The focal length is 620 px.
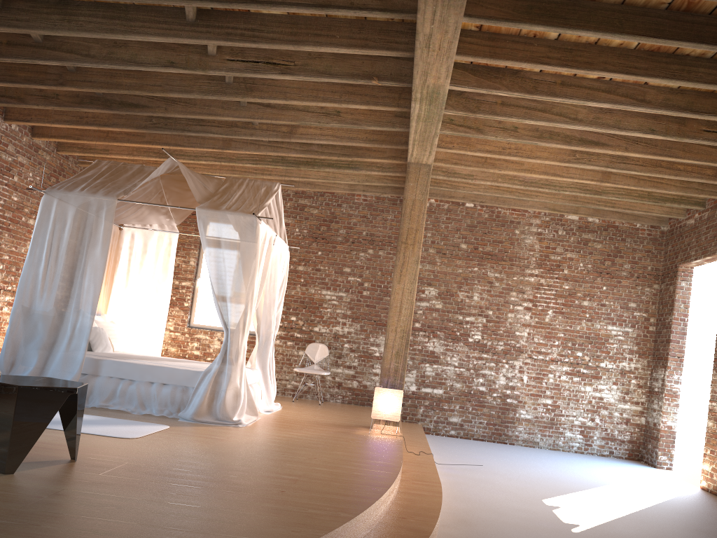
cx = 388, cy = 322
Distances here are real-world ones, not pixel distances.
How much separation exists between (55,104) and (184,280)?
3.44m

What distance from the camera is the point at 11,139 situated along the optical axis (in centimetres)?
766

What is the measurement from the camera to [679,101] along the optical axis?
5.62m

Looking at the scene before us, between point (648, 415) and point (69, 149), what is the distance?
936 centimetres

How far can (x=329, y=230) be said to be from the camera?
980 centimetres

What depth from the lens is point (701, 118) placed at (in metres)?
5.67

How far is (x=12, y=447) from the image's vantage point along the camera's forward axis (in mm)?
3384

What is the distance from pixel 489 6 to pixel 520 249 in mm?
5565

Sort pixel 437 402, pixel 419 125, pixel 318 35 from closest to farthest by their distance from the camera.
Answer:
1. pixel 318 35
2. pixel 419 125
3. pixel 437 402

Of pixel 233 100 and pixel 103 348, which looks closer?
pixel 233 100

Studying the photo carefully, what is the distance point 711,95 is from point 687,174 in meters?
1.88

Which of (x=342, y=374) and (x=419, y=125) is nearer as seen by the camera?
(x=419, y=125)

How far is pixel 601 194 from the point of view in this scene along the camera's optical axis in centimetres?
854

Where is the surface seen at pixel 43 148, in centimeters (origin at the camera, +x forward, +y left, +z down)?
(834, 467, -235)

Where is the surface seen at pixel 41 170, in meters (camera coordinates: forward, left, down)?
(8.36, 4.71, -2.05)

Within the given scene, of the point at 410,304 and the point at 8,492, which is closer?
the point at 8,492

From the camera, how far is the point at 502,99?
6.24 metres

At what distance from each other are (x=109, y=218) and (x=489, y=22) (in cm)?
412

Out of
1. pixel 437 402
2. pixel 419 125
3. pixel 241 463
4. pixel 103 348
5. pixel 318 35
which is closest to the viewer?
pixel 241 463

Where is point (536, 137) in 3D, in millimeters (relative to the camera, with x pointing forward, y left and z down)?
(6806, -1616, -2035)

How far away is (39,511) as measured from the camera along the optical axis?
283 centimetres

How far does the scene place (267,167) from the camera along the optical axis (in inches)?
362

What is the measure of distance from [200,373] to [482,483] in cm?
308
